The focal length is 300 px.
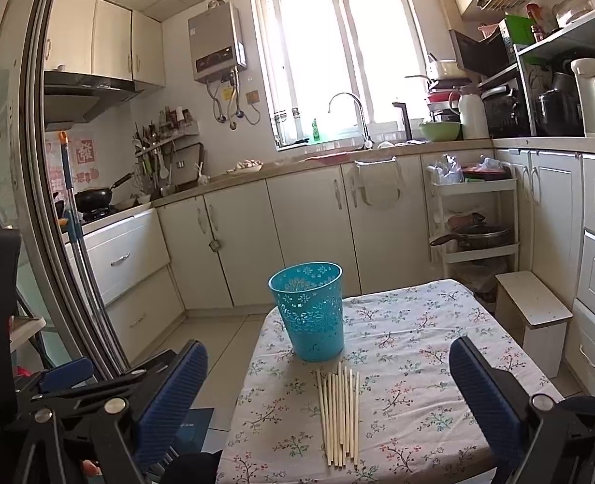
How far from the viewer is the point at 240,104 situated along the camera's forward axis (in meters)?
1.880

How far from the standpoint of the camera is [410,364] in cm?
45.4

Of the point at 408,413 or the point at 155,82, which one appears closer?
the point at 408,413

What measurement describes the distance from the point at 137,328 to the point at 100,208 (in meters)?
0.727

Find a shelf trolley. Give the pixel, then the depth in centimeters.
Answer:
[475,187], 97.5 centimeters

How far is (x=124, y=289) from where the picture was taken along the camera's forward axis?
4.269 ft

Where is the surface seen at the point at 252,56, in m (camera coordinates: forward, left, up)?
(1.767, 0.345, 1.289)

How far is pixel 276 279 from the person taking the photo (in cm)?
56.6

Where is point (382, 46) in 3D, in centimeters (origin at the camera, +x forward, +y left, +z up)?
(161.8, -52.6, 132.1)

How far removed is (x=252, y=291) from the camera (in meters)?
1.644

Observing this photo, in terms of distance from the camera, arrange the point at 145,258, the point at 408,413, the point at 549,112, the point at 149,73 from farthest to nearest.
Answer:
the point at 149,73 > the point at 145,258 > the point at 549,112 > the point at 408,413

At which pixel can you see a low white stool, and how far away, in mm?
(534, 310), 690 mm

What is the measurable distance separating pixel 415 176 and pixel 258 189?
29.82 inches

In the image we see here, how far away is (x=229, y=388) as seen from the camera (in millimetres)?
1104

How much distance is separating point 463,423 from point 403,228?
1.131 m

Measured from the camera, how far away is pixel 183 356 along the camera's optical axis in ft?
0.317

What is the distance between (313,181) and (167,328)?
1.194m

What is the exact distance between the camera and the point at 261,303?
165.7 centimetres

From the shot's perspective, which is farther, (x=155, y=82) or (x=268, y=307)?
(x=155, y=82)
